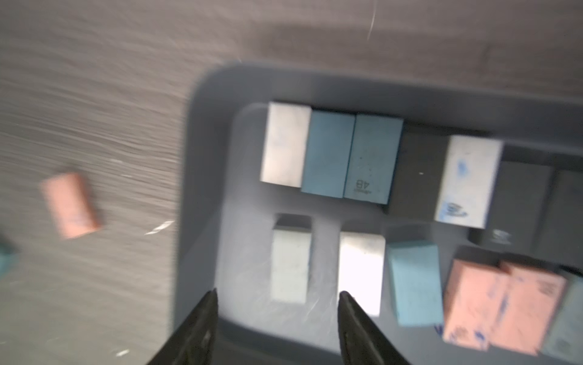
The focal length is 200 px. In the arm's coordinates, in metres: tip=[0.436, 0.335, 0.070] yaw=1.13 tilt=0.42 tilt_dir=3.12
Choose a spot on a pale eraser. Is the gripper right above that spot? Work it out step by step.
Pale eraser: pixel (289, 265)
Going straight down, the gripper lands at: (294, 263)
Offset right in the image ~ -0.003 m
Offset up in the image ~ -0.001 m
Image right, in the arm's axes = (cos(yaw), sin(yaw)) = (cos(1.13), sin(1.13)) = (0.427, 0.904)
Image up, in the arm's axes = (-sin(yaw), cos(yaw)) = (-0.904, 0.427)
Move = offset right * image right + offset up * image up = -0.003 * (0.427, 0.904) + (-0.001) * (-0.904, 0.427) = (0.000, -0.003) m
Goal = tip + move = (0.436, 0.335) + (0.000, -0.003) = (0.436, 0.332) m
Distance to move = sqrt(0.000**2 + (-0.003)**2) = 0.003 m
Lined up (within 0.02 m)? 0.003 < 0.02, so yes
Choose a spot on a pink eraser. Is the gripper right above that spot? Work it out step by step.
Pink eraser: pixel (71, 205)
Going straight down, the gripper lands at: (294, 263)
Offset right in the image ~ -0.172 m
Offset up in the image ~ 0.029 m
Image right, in the arm's axes = (cos(yaw), sin(yaw)) = (cos(1.13), sin(1.13)) = (0.427, 0.904)
Image up, in the arm's axes = (-sin(yaw), cos(yaw)) = (-0.904, 0.427)
Move = offset right * image right + offset up * image up = -0.172 * (0.427, 0.904) + 0.029 * (-0.904, 0.427) = (-0.100, -0.143) m
Goal = tip + move = (0.436, 0.335) + (-0.100, -0.143) = (0.336, 0.192) m
Distance to move = sqrt((-0.100)**2 + (-0.143)**2) = 0.174 m
Lined up (within 0.02 m)? 0.174 >= 0.02, so no
